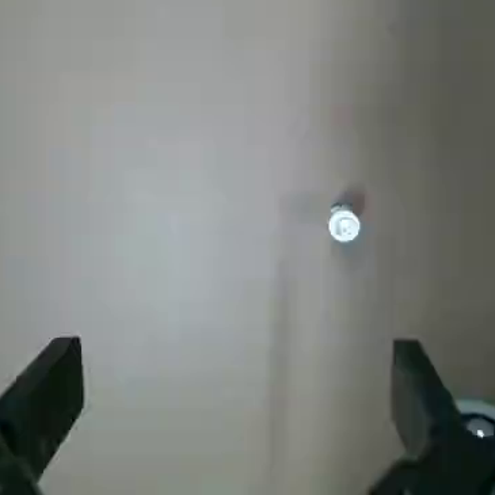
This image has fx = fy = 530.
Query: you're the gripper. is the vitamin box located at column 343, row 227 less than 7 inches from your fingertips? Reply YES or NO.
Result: NO
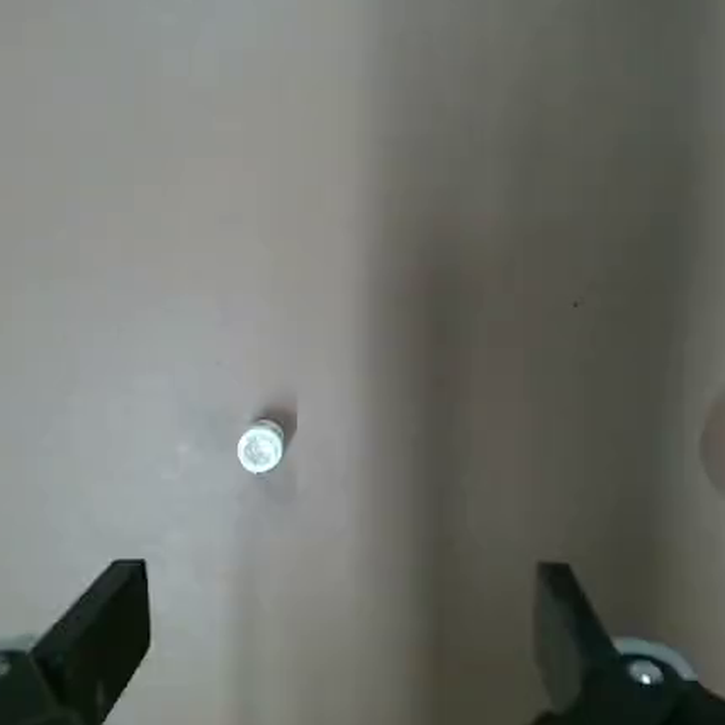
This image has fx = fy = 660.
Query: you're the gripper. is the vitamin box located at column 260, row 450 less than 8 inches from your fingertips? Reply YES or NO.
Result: NO
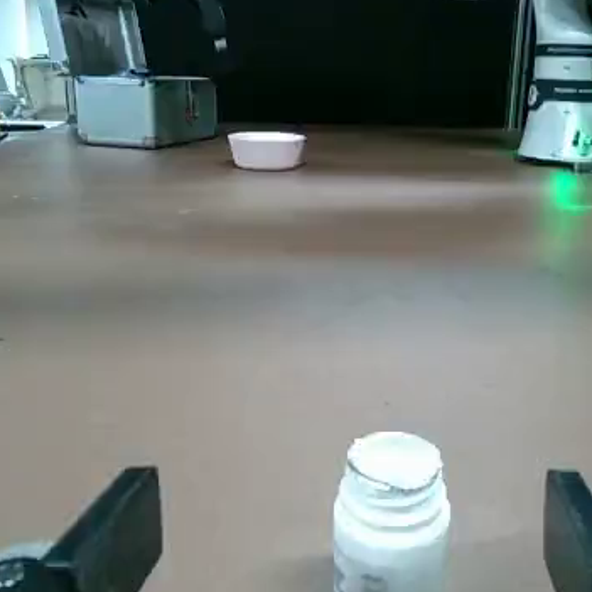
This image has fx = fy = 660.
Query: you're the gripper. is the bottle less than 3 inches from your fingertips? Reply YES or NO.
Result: YES
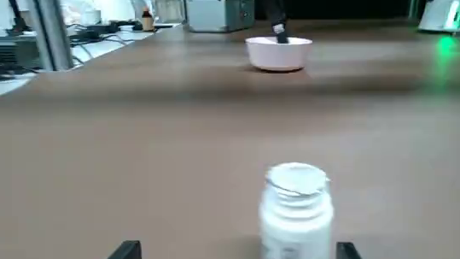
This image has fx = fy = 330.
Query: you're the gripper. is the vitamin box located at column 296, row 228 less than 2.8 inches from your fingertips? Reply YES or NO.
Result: YES
